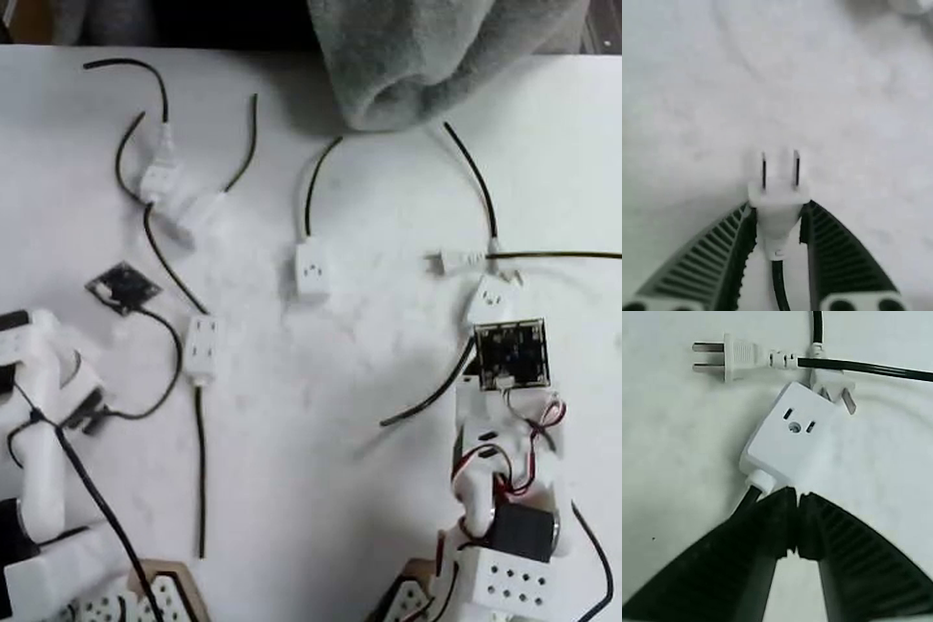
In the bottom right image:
Prompt: Distance, the loose plug located at <736, 358> to the point at <726, 321> (inches)? Number only.
Response: 1.3

Prompt: How distant is the point at <642, 344> from the point at <739, 356> (inches)? Number only.
Response: 1.8

Prompt: Any idea how far the point at <855, 473> is from the point at <765, 315> (inches)? Number only.
Response: 4.0

Prompt: What distance is there between the point at <838, 587> and the point at <892, 502> (inches)? Number only.
Response: 4.8

Prompt: Checking: how far is the loose plug located at <736, 358> from my camera right now (inches)? Number only.
Response: 8.2

